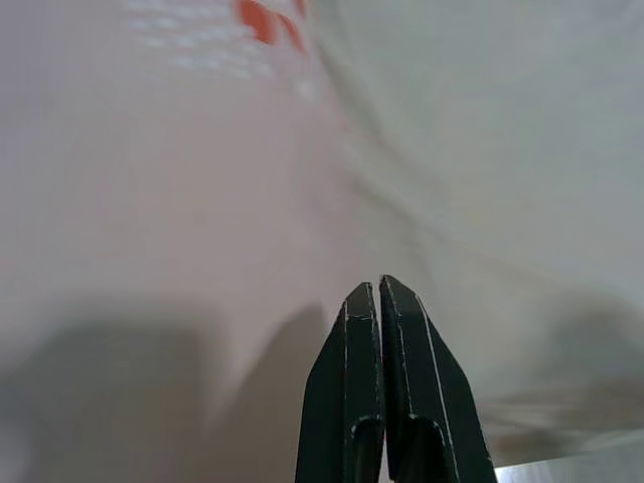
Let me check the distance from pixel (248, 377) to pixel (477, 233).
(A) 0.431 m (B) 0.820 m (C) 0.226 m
C
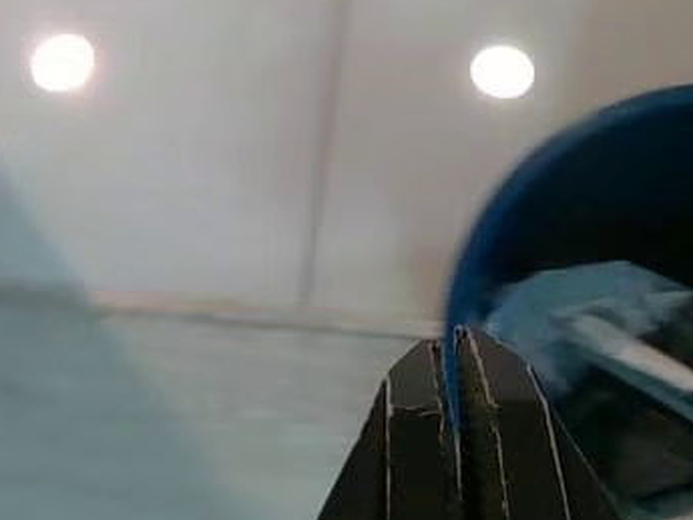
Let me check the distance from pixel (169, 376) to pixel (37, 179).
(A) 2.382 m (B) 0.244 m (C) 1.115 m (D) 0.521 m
B
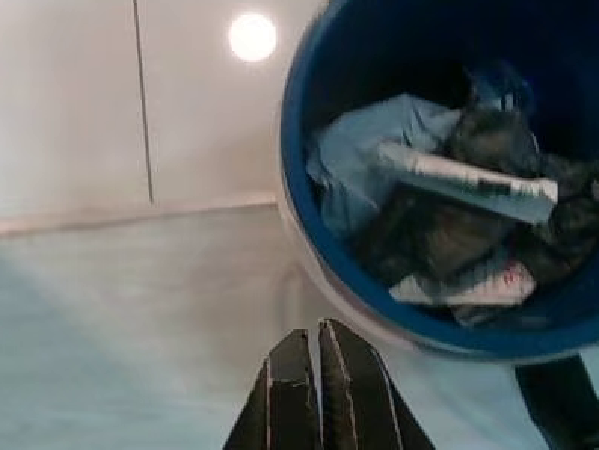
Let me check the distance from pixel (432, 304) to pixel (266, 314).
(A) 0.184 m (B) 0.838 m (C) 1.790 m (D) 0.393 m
A
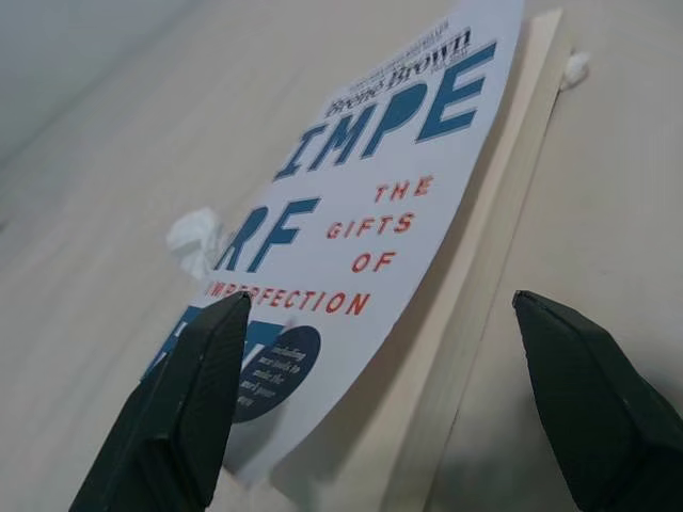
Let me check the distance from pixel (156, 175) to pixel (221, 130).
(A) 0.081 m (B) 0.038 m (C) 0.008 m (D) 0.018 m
A
